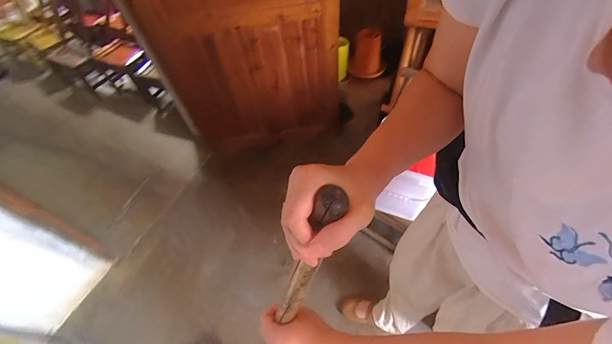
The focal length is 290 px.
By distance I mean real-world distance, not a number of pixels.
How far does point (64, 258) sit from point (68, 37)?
1.667m

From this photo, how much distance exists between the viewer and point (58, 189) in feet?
5.319

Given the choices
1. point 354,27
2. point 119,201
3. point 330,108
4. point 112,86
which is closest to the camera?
point 354,27

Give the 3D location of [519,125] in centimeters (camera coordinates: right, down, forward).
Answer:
(17.8, -3.8, 24.0)

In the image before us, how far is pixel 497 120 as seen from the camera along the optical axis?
10.46 inches

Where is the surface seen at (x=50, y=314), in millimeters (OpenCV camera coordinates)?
(-1090, 607, 1226)

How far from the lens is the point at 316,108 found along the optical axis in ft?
5.397

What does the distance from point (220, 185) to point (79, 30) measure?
5.278 feet

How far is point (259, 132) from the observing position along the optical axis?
1630 millimetres

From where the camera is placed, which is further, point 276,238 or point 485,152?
point 276,238

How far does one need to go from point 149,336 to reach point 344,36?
5.477 ft

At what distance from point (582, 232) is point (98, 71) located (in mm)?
2680

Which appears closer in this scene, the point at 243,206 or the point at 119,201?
the point at 243,206

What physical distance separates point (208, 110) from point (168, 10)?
20.11 inches

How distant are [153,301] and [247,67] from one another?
3.860ft

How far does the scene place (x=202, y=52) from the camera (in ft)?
4.111

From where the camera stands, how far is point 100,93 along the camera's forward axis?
2.134m

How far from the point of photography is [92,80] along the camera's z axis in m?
2.154

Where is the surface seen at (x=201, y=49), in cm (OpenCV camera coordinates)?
(-45.4, -53.0, 124.2)

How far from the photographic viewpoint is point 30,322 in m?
1.170

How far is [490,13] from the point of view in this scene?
23.8 cm

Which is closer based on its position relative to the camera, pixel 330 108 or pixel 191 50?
pixel 191 50

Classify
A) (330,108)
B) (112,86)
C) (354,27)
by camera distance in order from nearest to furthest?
(354,27), (330,108), (112,86)
